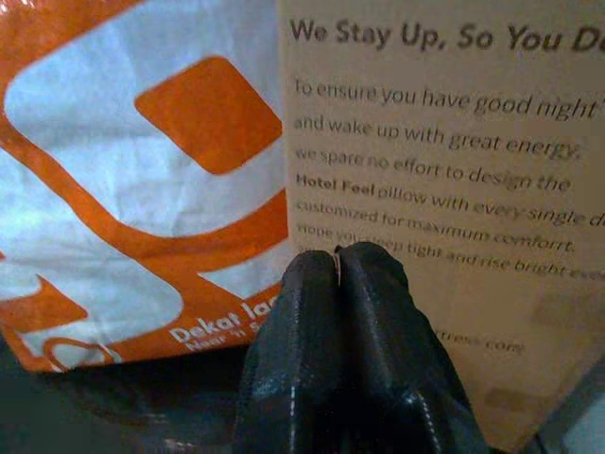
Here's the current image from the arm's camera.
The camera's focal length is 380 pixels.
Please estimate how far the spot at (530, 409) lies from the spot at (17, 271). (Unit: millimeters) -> 338 mm
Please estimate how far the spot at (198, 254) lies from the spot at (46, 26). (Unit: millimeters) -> 139 mm
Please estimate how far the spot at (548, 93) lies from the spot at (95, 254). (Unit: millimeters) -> 251 mm
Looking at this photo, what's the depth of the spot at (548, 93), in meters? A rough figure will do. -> 0.13 m
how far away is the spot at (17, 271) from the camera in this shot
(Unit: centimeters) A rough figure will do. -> 26 cm
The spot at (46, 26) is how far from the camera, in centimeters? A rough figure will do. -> 17 cm
